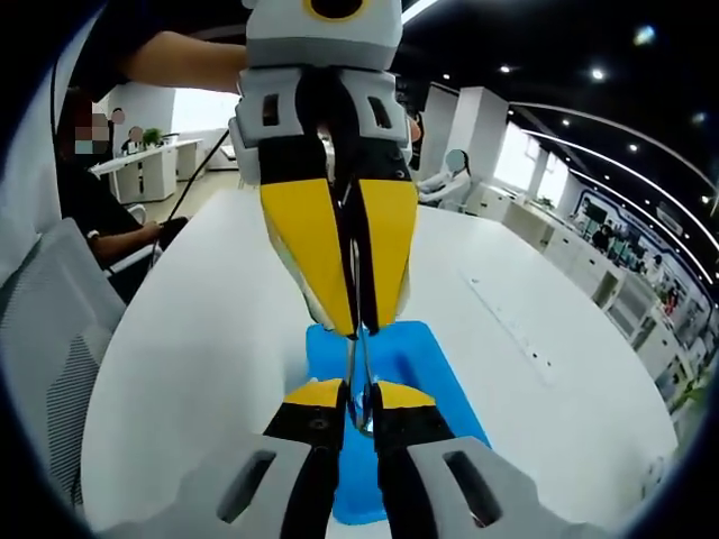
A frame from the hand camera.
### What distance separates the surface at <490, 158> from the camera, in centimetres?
around 350.6 cm

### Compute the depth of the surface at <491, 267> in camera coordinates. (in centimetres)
around 52.3 cm

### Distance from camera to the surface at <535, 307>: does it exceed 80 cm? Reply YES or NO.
NO

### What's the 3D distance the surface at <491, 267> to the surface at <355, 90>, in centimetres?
around 54.6 cm

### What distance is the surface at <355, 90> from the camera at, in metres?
around 0.088 m

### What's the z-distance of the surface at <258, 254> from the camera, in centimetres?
around 37.3 cm

